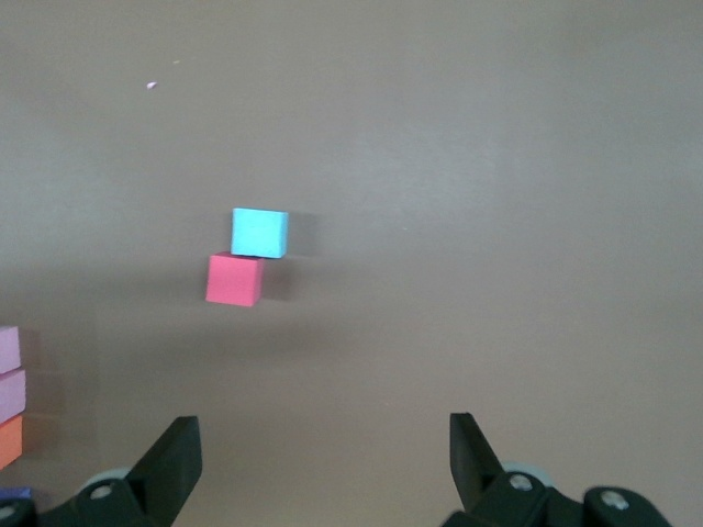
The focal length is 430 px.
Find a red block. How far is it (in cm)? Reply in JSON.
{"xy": [233, 275], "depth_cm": 54.0}
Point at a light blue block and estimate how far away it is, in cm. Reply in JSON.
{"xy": [259, 231], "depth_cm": 53.5}
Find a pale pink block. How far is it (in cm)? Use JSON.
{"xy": [11, 359], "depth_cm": 58.9}
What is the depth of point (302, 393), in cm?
61.9
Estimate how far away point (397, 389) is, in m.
0.62
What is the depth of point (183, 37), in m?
0.56
